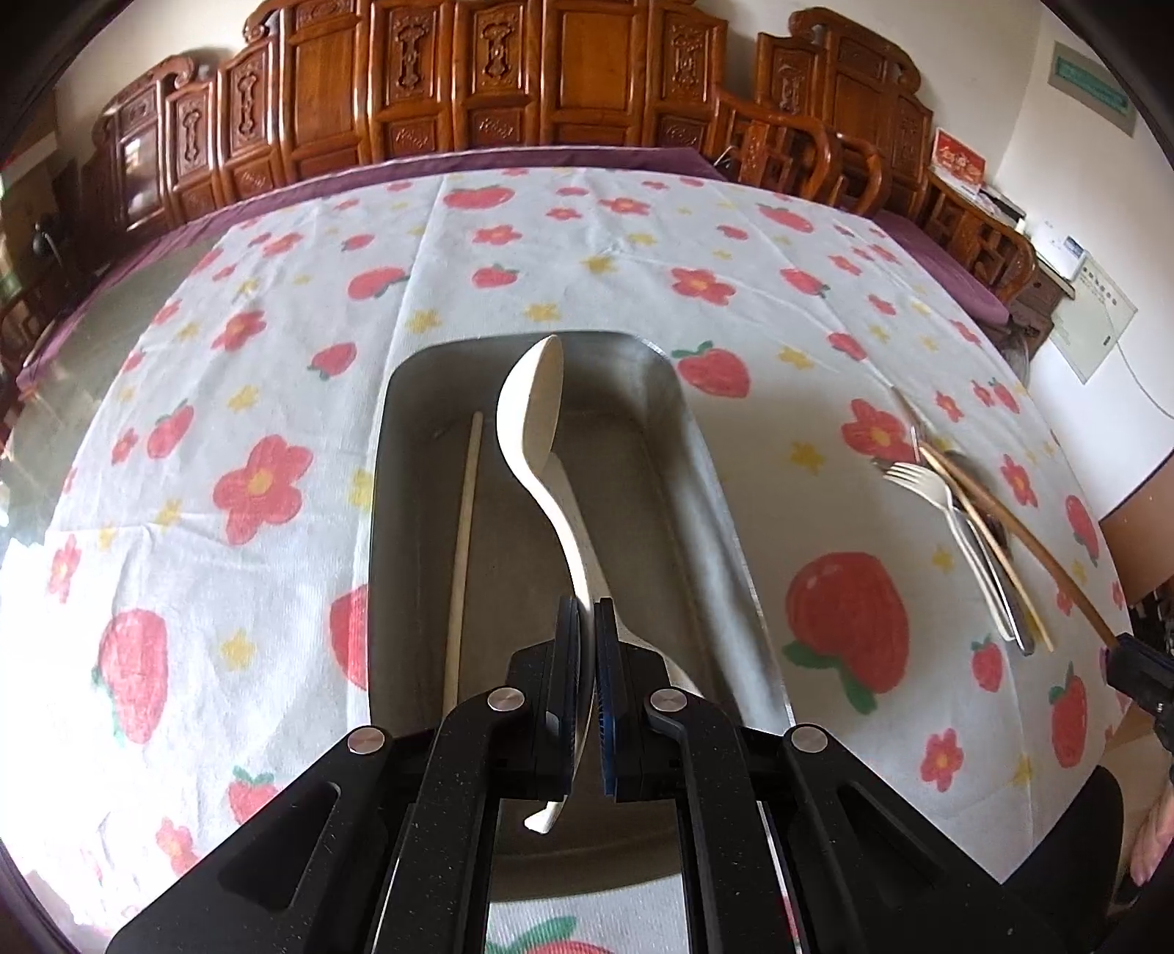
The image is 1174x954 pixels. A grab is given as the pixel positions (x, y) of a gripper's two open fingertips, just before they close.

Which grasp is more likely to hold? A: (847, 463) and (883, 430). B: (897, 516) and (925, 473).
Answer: B

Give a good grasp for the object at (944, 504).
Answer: [[908, 458], [909, 520]]

